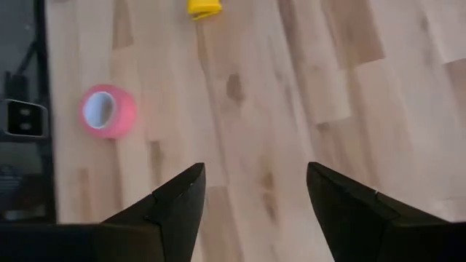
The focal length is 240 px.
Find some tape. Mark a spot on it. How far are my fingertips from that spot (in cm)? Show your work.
Where the fingertips would meet: at (259, 171), depth ≈ 10.9 cm
Tape: at (112, 122), depth ≈ 26.2 cm
Forward = object depth − fingertip depth = 26.2 − 10.9 = 15.3 cm
Right of the fingertips ≈ -15.0 cm
Down from the fingertips ≈ -2.8 cm
Straight-line distance = √(forward² + right² + down²) = √(15.3² + (-15.0)² + (-2.8)²) = 21.6 cm
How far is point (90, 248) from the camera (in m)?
0.036
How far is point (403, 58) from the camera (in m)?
0.225
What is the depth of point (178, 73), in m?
0.278
